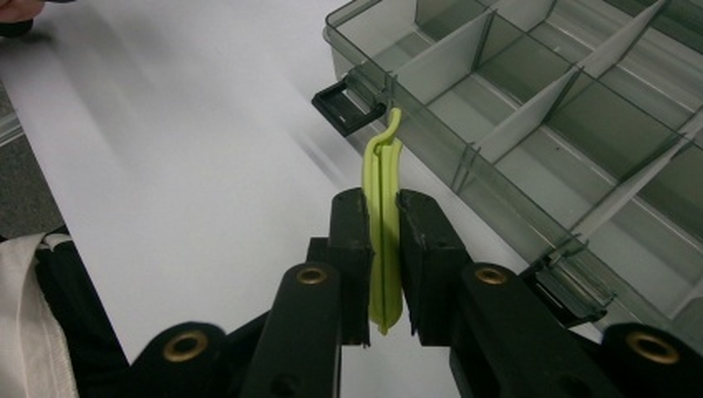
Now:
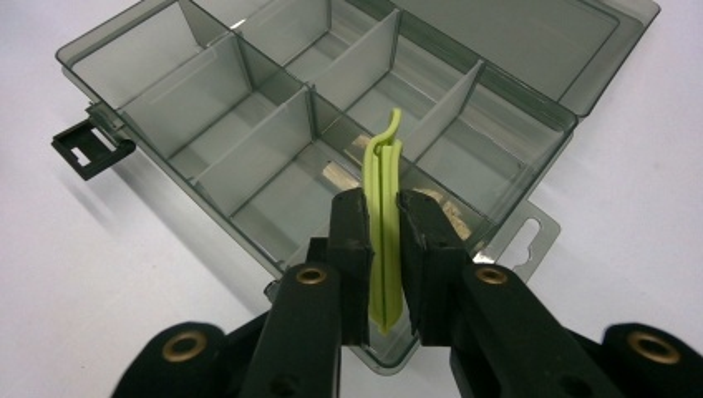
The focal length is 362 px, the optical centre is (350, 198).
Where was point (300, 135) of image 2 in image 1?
[536, 119]
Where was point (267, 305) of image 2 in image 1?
hidden
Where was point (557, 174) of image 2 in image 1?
out of view
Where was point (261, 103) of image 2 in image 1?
[481, 85]
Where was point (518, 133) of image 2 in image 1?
out of view
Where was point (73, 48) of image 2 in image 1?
[341, 16]
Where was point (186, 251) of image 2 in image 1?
hidden
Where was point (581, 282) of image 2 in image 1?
out of view
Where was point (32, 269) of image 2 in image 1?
[274, 213]
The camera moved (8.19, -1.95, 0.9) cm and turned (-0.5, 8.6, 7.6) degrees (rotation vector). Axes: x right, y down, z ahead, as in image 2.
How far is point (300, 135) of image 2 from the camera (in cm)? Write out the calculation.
In image 1: (536, 119)
Lens distortion: small
Without the rotation = (536, 119) rotated by (0.5, -8.6, -7.6) degrees = (461, 101)
Shift in x = 461 - 300 = 161 px
Pixels from centre = 461 - 350 = 111 px
Depth = (focal length · move right - pixels from centre · move ahead) / shift = (362 · 8.19 - 111 · 0.9) / 161 = (2964.78 - 99.9) / 161 = 2864.88 / 161 = 17.8 cm
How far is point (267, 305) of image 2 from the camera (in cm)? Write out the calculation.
In image 1: hidden, so can't triangulate
Estimated depth ≈ 15.8 cm
